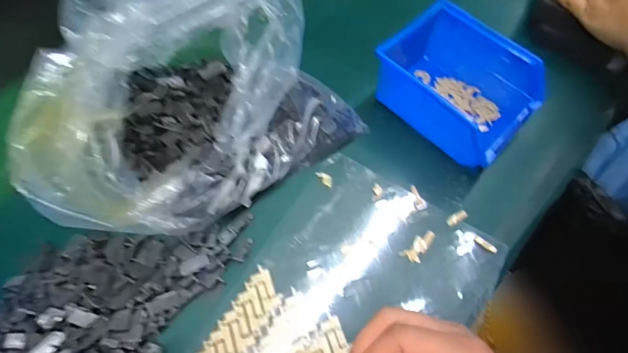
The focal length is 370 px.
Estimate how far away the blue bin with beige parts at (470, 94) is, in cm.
36.7
